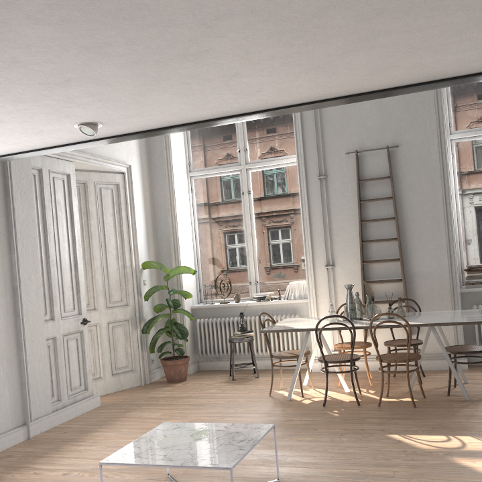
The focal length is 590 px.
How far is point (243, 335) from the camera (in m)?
7.860
